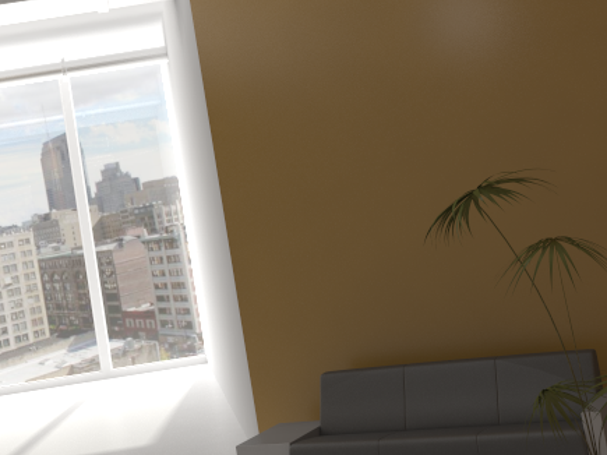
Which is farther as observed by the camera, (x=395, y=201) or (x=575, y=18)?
(x=395, y=201)

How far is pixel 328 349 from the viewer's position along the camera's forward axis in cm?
938

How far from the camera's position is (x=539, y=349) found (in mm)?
8800

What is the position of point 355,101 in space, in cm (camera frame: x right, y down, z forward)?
(38, -93, 915)

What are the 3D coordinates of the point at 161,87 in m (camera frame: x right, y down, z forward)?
(-2.03, -2.00, 17.58)

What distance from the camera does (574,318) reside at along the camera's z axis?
870cm

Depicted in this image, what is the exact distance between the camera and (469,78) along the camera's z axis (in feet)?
29.0

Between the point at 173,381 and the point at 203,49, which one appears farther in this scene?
the point at 173,381

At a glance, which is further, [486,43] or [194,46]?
[194,46]

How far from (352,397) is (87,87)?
9.75m

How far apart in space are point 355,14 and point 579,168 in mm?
1920

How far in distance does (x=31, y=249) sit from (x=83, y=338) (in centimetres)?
145

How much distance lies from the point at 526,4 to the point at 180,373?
374 inches

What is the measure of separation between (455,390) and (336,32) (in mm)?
2676

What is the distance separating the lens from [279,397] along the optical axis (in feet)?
31.3

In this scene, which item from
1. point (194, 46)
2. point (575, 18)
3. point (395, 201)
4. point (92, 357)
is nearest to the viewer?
point (575, 18)

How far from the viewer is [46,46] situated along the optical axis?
51.2 ft

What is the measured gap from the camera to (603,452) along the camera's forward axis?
766 centimetres

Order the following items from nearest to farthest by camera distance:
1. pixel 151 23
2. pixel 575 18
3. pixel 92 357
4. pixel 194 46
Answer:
pixel 575 18
pixel 194 46
pixel 151 23
pixel 92 357

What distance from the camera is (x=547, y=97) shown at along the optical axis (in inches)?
340

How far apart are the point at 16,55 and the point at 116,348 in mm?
4423

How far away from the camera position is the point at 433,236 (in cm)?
901

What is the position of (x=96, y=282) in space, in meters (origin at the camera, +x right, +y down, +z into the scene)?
(-2.91, 0.79, 17.41)
